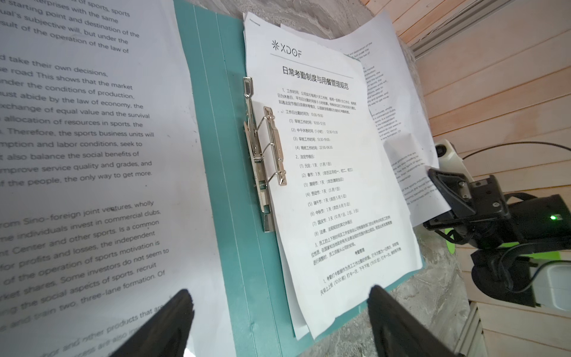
Which of the gripper's sides, left or right, faces the teal folder from the wrist camera's view?
=> left
Taking image rows numbered from the top, is the row of the teal folder minus the row of the metal spine clip positive or negative?
=> negative
